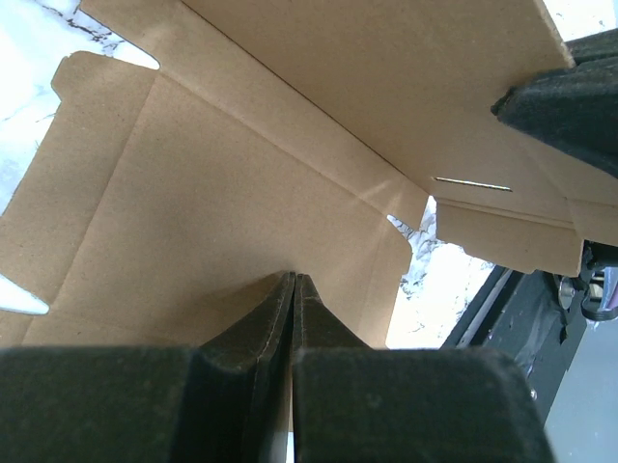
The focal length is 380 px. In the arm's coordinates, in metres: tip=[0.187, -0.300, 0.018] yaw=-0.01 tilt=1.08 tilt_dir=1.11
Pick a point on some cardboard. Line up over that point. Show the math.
Cardboard: pixel (187, 180)
Going straight down, the gripper lands at: (286, 282)
Gap right in the image: about -0.041 m
Gap up in the image: about 0.037 m
Image right, in the arm's axes = (cos(yaw), sin(yaw)) = (cos(-0.01), sin(-0.01)) = (1.000, -0.010)
Image up, in the arm's axes = (-sin(yaw), cos(yaw)) = (0.010, 1.000)
Move = gap right * image right + gap up * image up = -0.041 * (1.000, -0.010) + 0.037 * (0.010, 1.000) = (-0.041, 0.037) m
New position = tip + move = (0.187, -0.300) + (-0.041, 0.037) = (0.146, -0.263) m
Distance to move = sqrt((-0.041)^2 + 0.037^2) = 0.055 m
Lined up before the move (within 0.02 m)? 0.055 >= 0.02, so no
